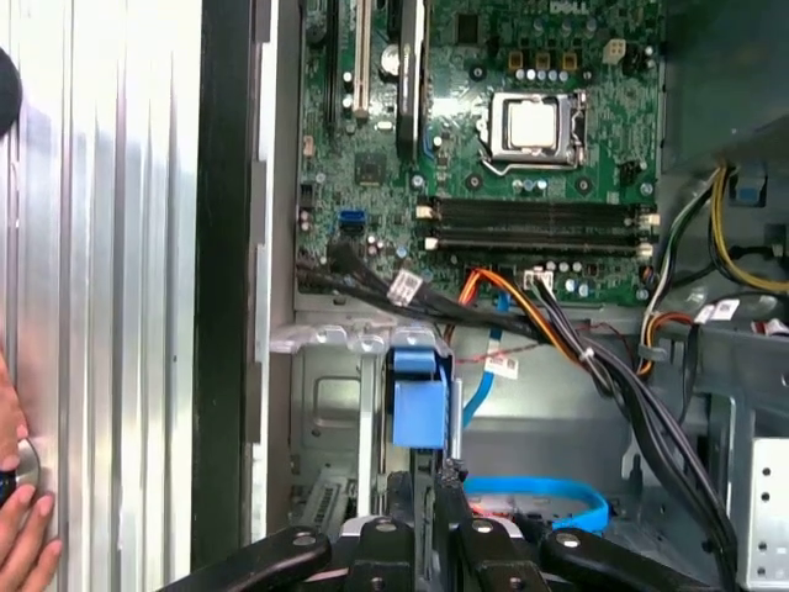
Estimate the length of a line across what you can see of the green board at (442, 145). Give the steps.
Actual size ≈ 24.0 cm
Edge pixels: (305, 142), (656, 152)
Size in the image = √((656 - 305)² + (152 - 142)²) = 351 px
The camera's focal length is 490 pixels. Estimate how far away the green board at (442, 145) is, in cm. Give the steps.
Depth = focal length × actual size / size in the image = 490 × 24.0 / 351 = 33.5 cm
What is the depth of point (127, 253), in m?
0.35
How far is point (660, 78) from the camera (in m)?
0.33
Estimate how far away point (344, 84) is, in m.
0.33
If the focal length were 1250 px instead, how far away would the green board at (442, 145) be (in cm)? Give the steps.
Depth = focal length × actual size / size in the image = 1250 × 24.0 / 351 = 85.5 cm
